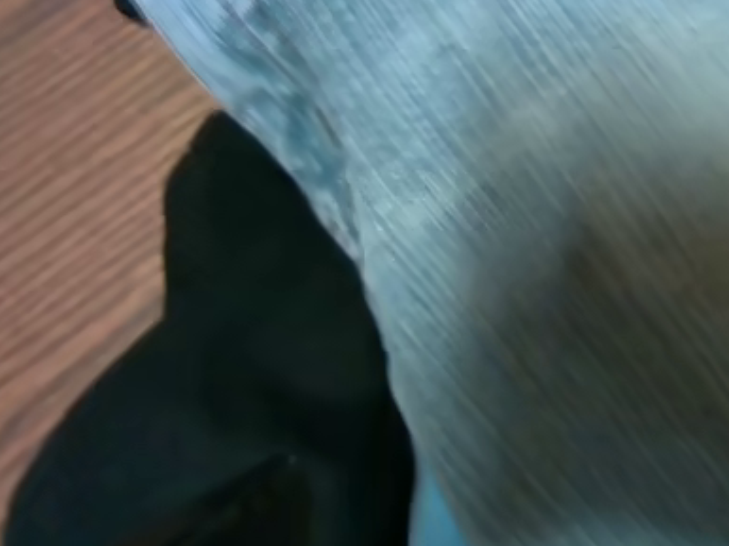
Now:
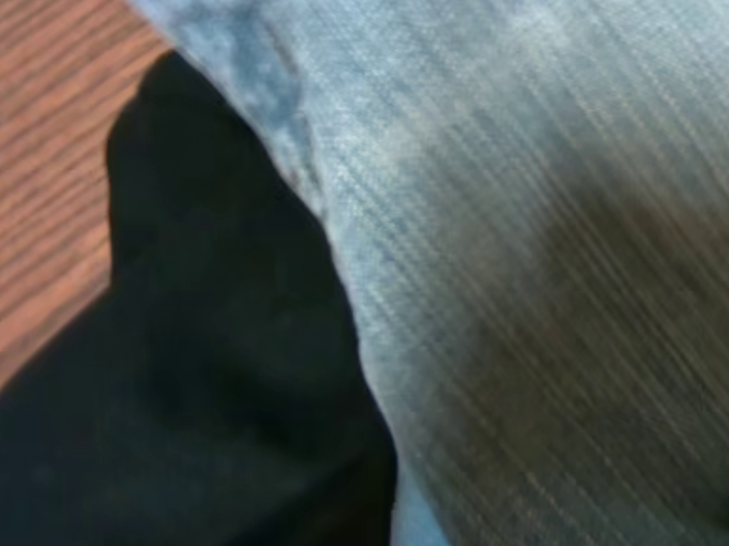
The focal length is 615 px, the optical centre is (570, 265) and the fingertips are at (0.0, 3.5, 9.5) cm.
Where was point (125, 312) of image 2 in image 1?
[183, 336]
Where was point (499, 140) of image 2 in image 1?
[504, 210]
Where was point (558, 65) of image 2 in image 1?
[550, 149]
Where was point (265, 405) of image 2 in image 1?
[300, 414]
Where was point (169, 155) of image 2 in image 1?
[220, 199]
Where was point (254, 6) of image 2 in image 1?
[308, 97]
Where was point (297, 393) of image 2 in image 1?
[327, 405]
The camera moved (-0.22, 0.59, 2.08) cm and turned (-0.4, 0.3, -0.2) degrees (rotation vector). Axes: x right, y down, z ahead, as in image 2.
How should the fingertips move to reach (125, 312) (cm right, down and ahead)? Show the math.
Same point in image 1: (183, 336)
Lens distortion: small
With the camera's turn undone = (183, 336) rotated by (0.4, -0.3, 0.2) degrees = (179, 331)
Parallax in x = 179 - 125 = 54 px
Pixels from centre = 179 - 570 = -391 px
Depth = (focal length · move right - pixels from centre · move ahead) / parallax = (615 · (-0.22) - (-391) · 2.08) / 54 = (-135.3 - (-813.28)) / 54 = 677.98 / 54 = 12.6 cm
Right of the camera = (x - centre x) · depth / focal length = (125 - 570) · 12.6 / 615 = -9.1 cm
Down from the camera = (y - centre y) · depth / focal length = (312 - 265) · 12.6 / 615 = 1.0 cm
From the fingertips = (right, down, depth) - fingertips = (-9.1, 1.0, 12.6) - (0.0, 3.5, 9.5) = (-9.1, -2.5, 3.1) cm
Between the fingers? no
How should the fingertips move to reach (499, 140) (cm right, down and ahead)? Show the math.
Same point in image 1: (504, 210)
Lens distortion: small
With the camera's turn undone = (504, 210) rotated by (0.4, -0.3, 0.2) degrees = (501, 205)
Parallax in y = 205 - 140 = 65 px
Pixels from centre = 205 - 265 = -60 px
Depth = (focal length · move down - pixels from centre · move ahead) / parallax = (615 · 0.59 - (-60) · 2.08) / 65 = (362.85 - (-124.8)) / 65 = 487.65 / 65 = 7.5 cm
Right of the camera = (x - centre x) · depth / focal length = (499 - 570) · 7.5 / 615 = -0.9 cm
Down from the camera = (y - centre y) · depth / focal length = (140 - 265) · 7.5 / 615 = -1.5 cm
From the fingertips = (right, down, depth) - fingertips = (-0.9, -1.5, 7.5) - (0.0, 3.5, 9.5) = (-0.9, -5.0, -2.0) cm
Between the fingers? no
